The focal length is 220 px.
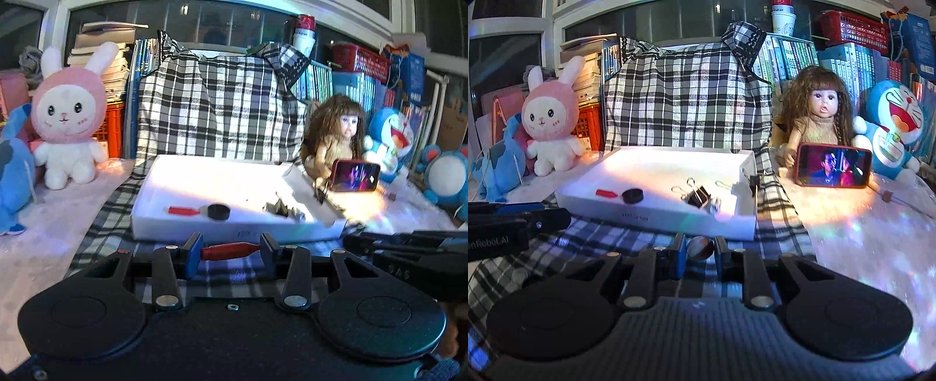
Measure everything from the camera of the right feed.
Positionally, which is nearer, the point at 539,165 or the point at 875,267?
the point at 875,267

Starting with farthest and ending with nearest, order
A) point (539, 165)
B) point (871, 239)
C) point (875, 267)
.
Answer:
point (539, 165)
point (871, 239)
point (875, 267)

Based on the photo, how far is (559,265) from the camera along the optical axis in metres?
0.206

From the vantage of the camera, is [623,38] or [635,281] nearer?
[635,281]

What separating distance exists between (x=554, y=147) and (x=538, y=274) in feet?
1.235

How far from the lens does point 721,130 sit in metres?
0.464

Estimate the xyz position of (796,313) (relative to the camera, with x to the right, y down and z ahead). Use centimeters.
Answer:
(2.7, 3.5, 4.8)

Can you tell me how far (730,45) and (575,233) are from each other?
0.470 metres

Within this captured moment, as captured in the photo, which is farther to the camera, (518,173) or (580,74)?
(580,74)

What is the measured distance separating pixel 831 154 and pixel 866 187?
11.4cm

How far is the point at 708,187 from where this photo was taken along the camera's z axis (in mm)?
361

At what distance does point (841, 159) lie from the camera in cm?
34.0

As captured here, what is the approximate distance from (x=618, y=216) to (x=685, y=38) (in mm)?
712

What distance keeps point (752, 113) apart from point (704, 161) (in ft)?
0.494

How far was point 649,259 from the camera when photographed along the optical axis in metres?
0.082

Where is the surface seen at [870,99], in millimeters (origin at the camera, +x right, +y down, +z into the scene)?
(399, -202, 362)

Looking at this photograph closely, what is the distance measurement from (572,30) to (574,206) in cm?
85.0

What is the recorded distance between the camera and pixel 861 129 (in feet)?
1.191

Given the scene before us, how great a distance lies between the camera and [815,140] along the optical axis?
400 mm

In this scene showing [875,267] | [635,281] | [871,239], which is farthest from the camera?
[871,239]

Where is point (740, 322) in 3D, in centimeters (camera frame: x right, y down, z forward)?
(1.1, 3.5, 4.7)

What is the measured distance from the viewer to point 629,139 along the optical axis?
1.605 ft

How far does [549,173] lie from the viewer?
46.0cm
